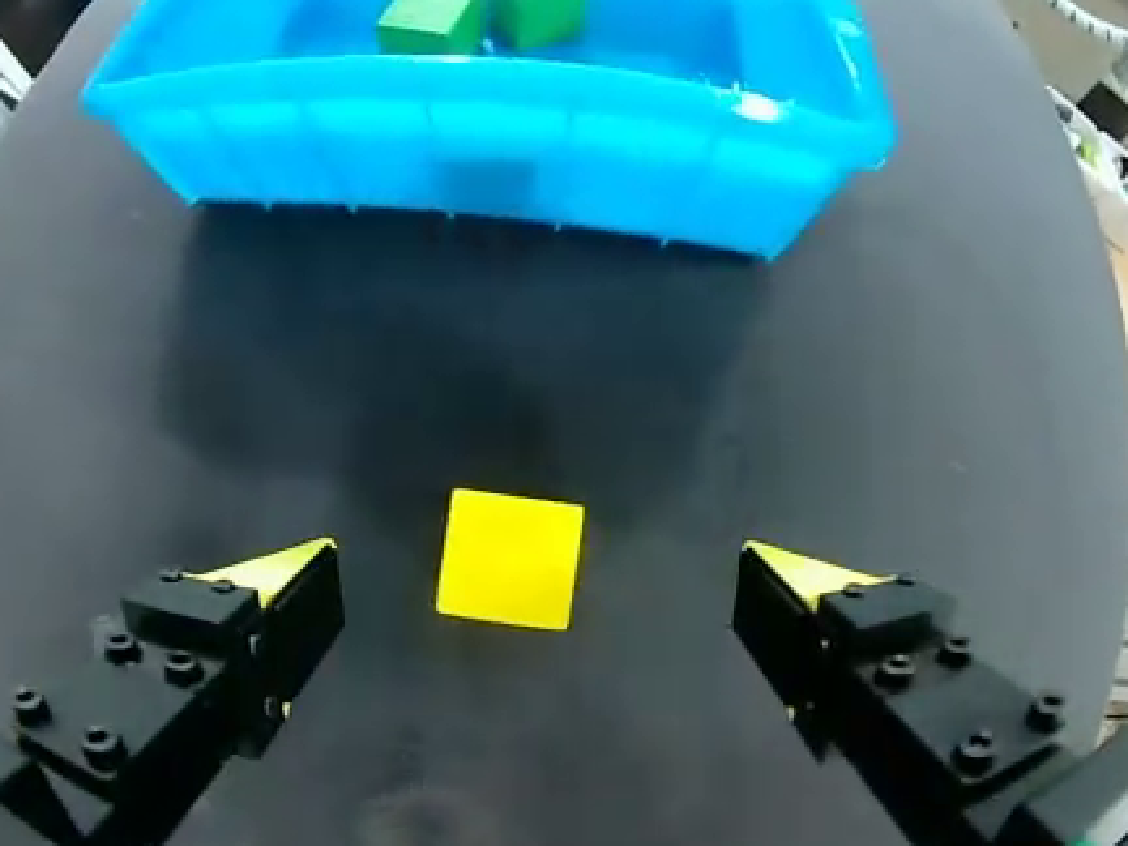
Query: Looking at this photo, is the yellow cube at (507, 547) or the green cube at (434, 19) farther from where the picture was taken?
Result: the green cube
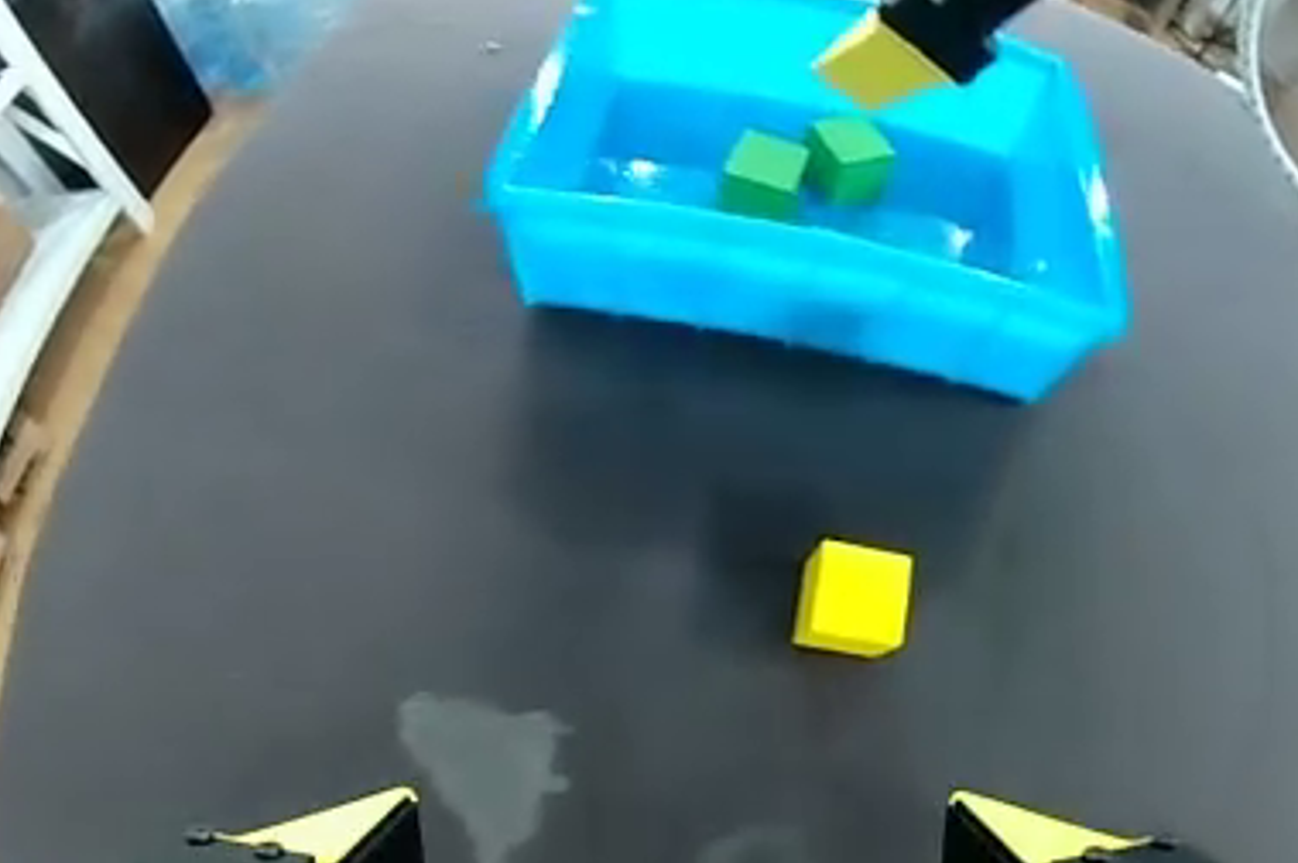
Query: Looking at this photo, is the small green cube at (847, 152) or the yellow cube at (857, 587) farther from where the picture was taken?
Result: the small green cube
